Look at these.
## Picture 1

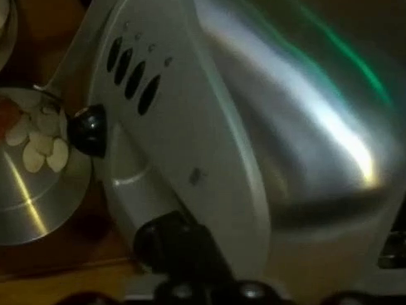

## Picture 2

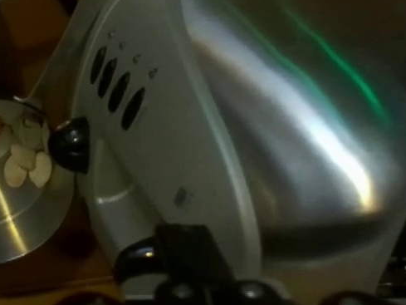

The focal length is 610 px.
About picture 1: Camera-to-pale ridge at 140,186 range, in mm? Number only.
255
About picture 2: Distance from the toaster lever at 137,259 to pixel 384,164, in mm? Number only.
73
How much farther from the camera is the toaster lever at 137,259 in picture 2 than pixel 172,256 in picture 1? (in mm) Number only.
36
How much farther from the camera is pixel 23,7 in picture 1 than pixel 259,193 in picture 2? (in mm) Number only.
118
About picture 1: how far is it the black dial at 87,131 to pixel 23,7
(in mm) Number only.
79
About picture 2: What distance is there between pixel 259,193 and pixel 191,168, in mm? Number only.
23
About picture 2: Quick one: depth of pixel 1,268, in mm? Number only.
344
